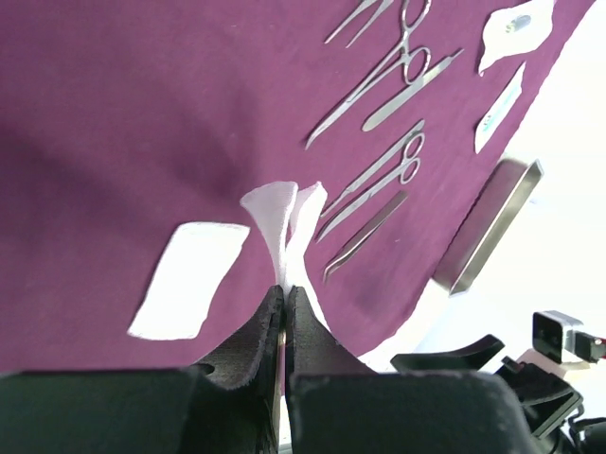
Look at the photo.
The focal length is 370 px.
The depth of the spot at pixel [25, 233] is 13.5 cm.
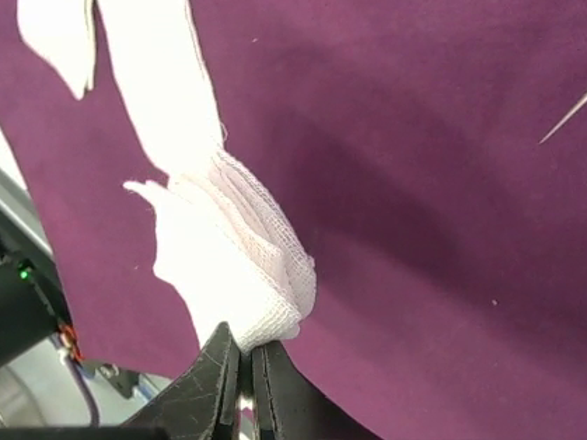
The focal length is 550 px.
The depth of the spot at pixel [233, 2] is 15.4 cm.
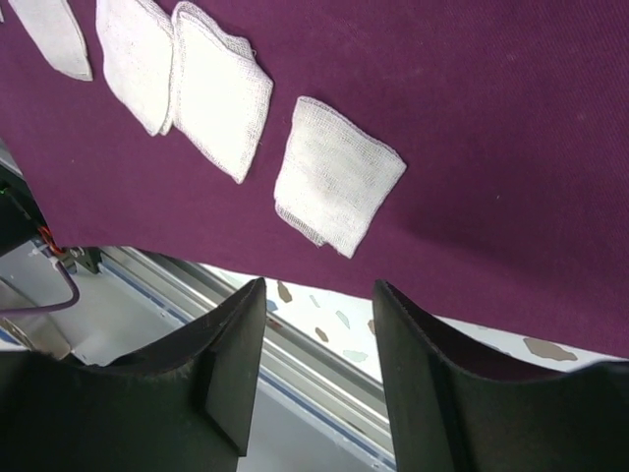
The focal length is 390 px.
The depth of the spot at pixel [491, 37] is 11.1 cm.
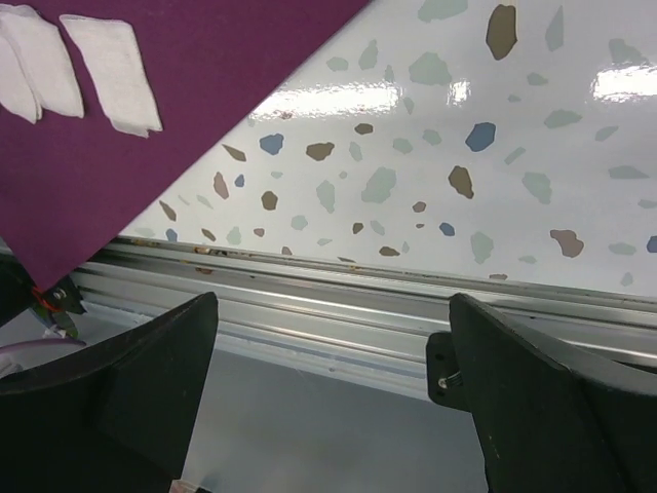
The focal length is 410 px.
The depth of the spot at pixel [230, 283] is 34.6 cm.
